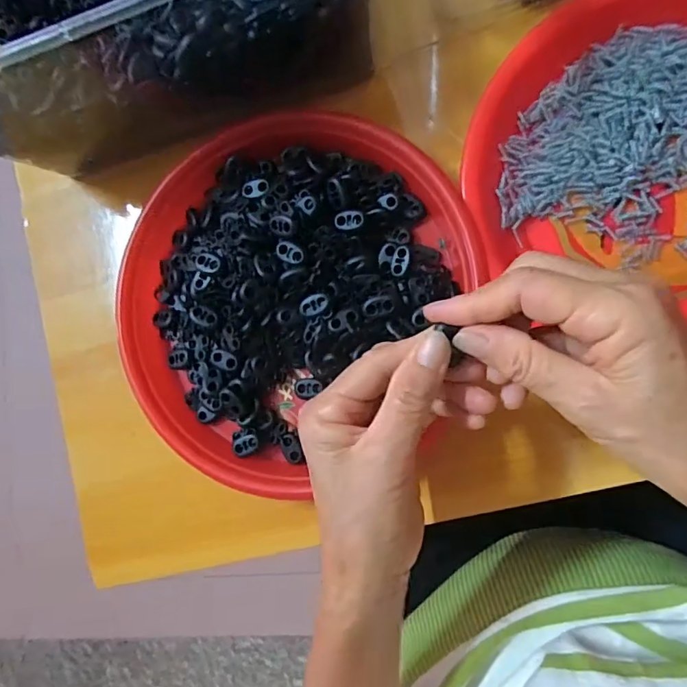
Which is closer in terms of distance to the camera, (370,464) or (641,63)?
(370,464)

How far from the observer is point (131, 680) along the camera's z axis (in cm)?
92.3

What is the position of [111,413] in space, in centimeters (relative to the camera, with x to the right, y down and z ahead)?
(-18.9, 5.7, 41.6)

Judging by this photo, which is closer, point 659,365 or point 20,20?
point 659,365

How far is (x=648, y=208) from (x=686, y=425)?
0.168 meters

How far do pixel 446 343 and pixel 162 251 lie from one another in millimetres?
231

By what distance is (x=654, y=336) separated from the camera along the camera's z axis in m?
0.185

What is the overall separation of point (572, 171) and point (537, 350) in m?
0.151

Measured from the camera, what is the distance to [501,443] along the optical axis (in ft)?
1.045

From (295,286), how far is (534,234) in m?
0.150

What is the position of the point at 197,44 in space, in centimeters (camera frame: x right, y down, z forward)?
(-8.0, -16.3, 28.0)

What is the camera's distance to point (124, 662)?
929 mm

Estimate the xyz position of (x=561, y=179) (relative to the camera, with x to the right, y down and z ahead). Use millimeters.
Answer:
(131, -98, 307)

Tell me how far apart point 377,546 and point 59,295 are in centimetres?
32.9

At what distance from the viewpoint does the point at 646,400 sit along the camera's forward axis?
0.187m

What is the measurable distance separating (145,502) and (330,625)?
236 mm

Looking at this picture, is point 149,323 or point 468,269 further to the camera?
point 149,323

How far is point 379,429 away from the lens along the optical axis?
229mm

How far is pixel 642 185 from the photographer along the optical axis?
0.983 ft

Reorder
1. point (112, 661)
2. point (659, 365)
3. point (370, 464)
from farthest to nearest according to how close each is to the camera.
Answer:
1. point (112, 661)
2. point (370, 464)
3. point (659, 365)

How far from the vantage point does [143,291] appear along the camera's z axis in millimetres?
361

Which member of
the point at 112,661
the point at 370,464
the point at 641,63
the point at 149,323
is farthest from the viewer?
the point at 112,661

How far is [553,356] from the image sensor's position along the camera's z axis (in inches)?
8.23
